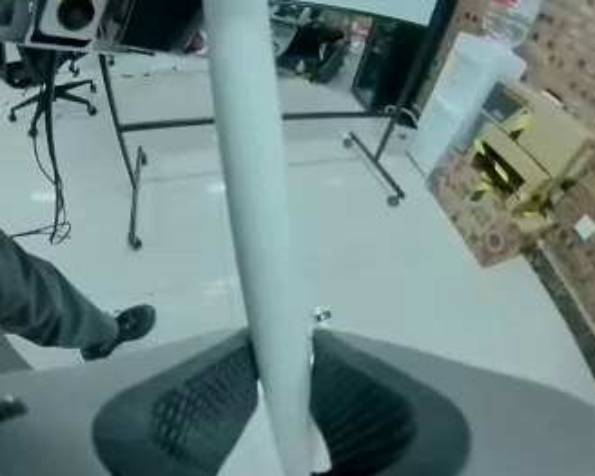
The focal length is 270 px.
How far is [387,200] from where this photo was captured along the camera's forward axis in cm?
133.7

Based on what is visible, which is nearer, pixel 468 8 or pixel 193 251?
pixel 193 251

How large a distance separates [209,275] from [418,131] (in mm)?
1333

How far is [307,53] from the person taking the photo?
77.52 inches

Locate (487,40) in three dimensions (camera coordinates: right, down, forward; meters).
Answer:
(0.902, -0.866, 0.911)

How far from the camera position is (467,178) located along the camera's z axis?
1186mm

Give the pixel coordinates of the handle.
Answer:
[243,89]

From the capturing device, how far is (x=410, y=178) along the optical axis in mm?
1469

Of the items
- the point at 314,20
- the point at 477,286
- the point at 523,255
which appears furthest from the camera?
the point at 314,20

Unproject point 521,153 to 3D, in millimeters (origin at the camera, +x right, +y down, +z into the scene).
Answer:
(926, -306, 906)

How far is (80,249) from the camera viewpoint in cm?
90.5

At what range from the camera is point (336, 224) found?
119.7 cm

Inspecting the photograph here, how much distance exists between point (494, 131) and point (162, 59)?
245.9cm

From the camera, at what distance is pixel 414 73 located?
3.393ft

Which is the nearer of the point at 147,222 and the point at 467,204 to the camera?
the point at 147,222

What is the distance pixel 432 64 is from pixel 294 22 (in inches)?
44.39

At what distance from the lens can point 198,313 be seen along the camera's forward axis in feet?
2.914

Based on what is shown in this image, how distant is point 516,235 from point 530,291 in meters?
0.397
